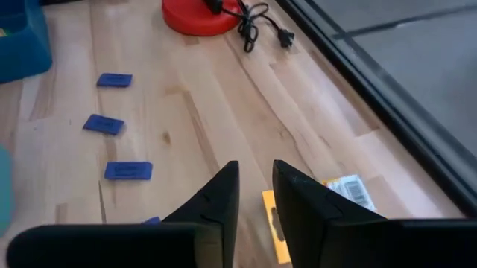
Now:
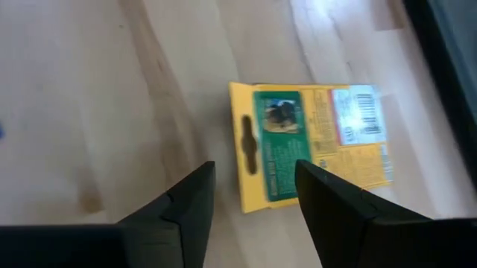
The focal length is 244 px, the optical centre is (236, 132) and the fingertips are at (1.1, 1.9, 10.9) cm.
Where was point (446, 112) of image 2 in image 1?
[431, 178]
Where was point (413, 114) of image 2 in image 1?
[401, 184]
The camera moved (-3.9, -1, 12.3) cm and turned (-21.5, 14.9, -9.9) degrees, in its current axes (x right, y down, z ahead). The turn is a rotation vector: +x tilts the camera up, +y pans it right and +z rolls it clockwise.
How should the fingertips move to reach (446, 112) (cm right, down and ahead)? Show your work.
Same point in image 1: (431, 178)
Lens distortion: small
Corrected for the turn = (431, 178) rotated by (21.5, -14.9, 9.9) degrees = (339, 108)
Disparity in x = 339 − 446 = -107 px
Pixels from centre = 339 − 236 = 103 px
Depth = (focal length × move right − pixels from centre × move ahead) / disparity = (244 × (-3.9) − 103 × 12.3) / (-107) = (-951.6 − 1266.9) / (-107) = -2218.5 / (-107) = 20.7 cm
Right of the camera ≈ 18.1 cm
Down from the camera ≈ -1.7 cm
From the fingertips = (right, down, depth) − fingertips = (18.1, -1.7, 20.7) − (1.1, 1.9, 10.9) = (17.0, -3.6, 9.8) cm
Between the fingers? no
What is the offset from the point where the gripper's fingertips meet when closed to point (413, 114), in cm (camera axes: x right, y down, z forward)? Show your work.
Same point in image 1: (401, 184)
Lens distortion: small
Corrected for the turn = (401, 184) rotated by (21.5, -14.9, 9.9) degrees = (316, 109)
Disparity in x = 316 − 413 = -97 px
Pixels from centre = 316 − 236 = 80 px
Depth = (focal length × move right − pixels from centre × move ahead) / disparity = (244 × (-3.9) − 80 × 12.3) / (-97) = (-951.6 − 984) / (-97) = -1935.6 / (-97) = 20.0 cm
Right of the camera ≈ 14.7 cm
Down from the camera ≈ -1.5 cm
From the fingertips = (right, down, depth) − fingertips = (14.7, -1.5, 20.0) − (1.1, 1.9, 10.9) = (13.6, -3.4, 9.1) cm
Between the fingers? no
